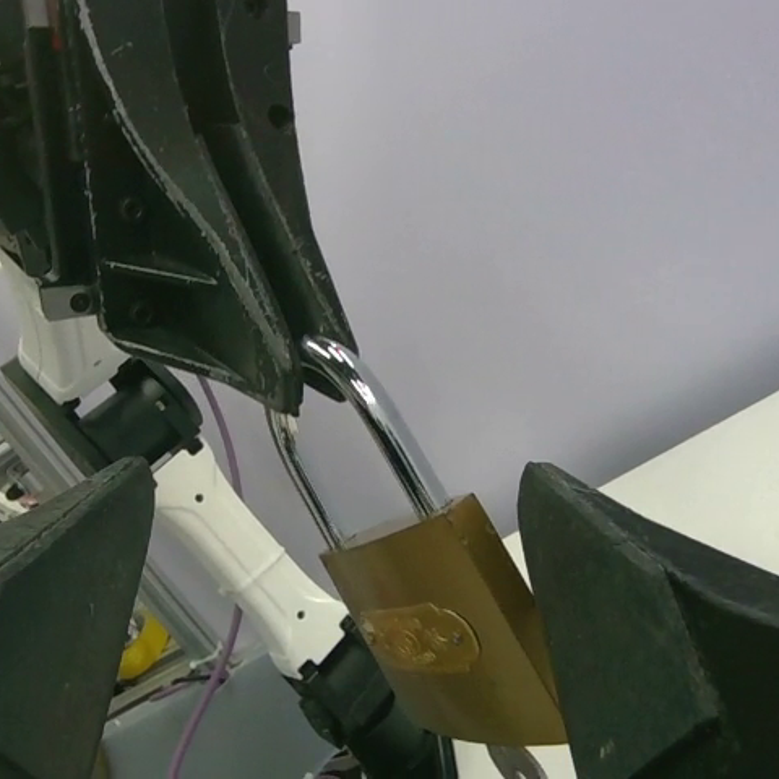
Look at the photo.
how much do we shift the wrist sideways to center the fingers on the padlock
2.0 cm to the right
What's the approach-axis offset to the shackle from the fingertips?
roughly 2.6 cm
